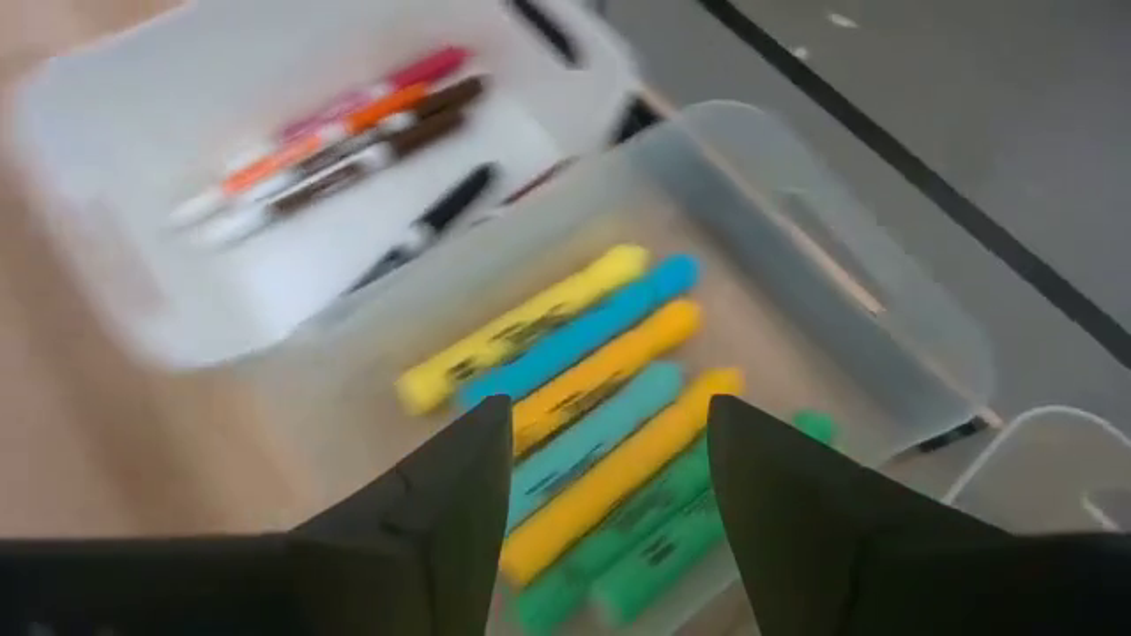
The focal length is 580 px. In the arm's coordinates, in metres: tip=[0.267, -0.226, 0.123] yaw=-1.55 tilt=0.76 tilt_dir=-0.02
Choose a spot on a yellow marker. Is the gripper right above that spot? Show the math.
Yellow marker: at (559, 523)
Going straight down, the gripper lands at: (578, 489)
Offset right in the picture ≈ -0.007 m
Offset up in the picture ≈ -0.013 m
Picture right, in the arm's axes = (cos(yaw), sin(yaw)) = (cos(-1.55), sin(-1.55)) = (0.021, -1.000)
Picture up, in the arm's axes = (-sin(yaw), cos(yaw)) = (1.000, 0.021)
Move = offset right × picture right + offset up × picture up = -0.007 × (0.021, -1.000) + (-0.013) × (1.000, 0.021) = (-0.013, 0.007) m
New position = tip + move = (0.267, -0.226) + (-0.013, 0.007) = (0.254, -0.219) m
Length of the move = √((-0.013)² + 0.007²) = 0.015 m
Lined up (within 0.02 m)? 0.015 < 0.02, so yes
